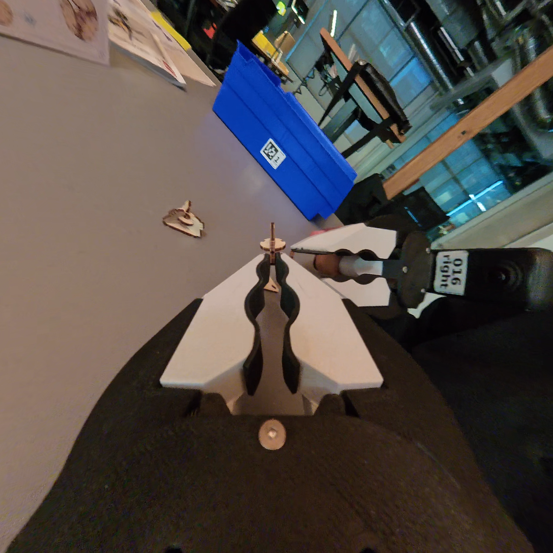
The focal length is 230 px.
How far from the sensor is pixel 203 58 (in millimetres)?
1838

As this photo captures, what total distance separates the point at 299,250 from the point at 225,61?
2638 mm

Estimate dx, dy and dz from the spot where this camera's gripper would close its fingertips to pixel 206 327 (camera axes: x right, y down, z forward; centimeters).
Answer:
(-2.5, 3.2, -7.1)

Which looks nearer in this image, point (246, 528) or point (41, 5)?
point (246, 528)

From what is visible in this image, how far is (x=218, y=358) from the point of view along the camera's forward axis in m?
0.071

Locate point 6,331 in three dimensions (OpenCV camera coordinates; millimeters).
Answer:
(-111, 23, 96)

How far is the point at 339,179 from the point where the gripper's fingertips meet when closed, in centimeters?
29.5

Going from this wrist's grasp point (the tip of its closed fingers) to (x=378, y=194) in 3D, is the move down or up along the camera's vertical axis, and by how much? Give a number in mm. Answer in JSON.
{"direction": "up", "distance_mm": 804}

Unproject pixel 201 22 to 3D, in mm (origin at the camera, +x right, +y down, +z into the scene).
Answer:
(-660, -2226, 2034)

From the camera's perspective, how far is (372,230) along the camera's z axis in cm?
18.4

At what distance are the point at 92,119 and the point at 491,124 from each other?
6131 millimetres

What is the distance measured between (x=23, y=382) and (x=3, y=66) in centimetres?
22.6

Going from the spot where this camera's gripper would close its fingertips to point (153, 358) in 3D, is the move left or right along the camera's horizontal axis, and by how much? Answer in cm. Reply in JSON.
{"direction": "left", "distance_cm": 3.7}

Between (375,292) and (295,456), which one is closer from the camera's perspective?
(295,456)

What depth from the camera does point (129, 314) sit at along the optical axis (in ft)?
0.435

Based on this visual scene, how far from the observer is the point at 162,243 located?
0.177 metres

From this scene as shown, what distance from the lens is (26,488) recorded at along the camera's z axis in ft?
0.259

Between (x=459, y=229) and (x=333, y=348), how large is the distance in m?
4.349

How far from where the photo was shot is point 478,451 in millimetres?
199

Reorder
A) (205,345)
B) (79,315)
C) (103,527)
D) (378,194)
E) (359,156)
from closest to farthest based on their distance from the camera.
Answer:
(103,527) → (205,345) → (79,315) → (378,194) → (359,156)

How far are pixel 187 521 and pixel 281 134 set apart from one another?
44.5cm

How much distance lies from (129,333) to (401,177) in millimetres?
2947

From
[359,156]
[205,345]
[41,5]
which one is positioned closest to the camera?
[205,345]

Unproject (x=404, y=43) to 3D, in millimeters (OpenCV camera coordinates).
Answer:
(2639, -4810, 4793)

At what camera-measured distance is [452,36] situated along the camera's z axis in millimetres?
3670

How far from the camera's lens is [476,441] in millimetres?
204

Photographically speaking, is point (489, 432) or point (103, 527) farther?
point (489, 432)
